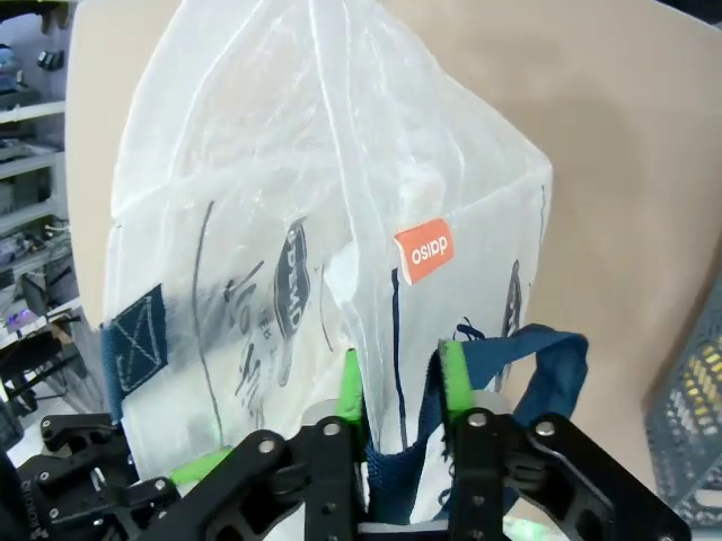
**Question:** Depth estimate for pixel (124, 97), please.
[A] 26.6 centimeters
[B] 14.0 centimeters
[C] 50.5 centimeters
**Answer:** C

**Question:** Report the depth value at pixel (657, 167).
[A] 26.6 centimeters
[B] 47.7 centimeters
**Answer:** A

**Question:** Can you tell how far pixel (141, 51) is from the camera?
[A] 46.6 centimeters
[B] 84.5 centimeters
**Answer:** A

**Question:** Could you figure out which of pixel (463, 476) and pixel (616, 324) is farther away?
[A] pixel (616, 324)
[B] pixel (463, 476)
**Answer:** A

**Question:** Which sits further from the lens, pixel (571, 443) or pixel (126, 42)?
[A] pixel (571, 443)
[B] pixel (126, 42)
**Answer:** B

